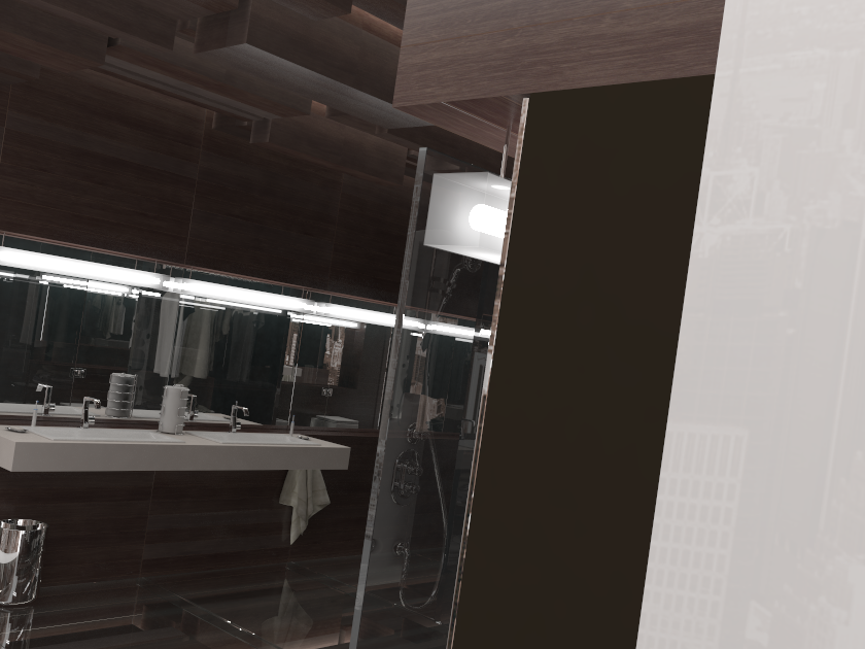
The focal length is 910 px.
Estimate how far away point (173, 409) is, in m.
4.895
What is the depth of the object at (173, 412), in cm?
496.5
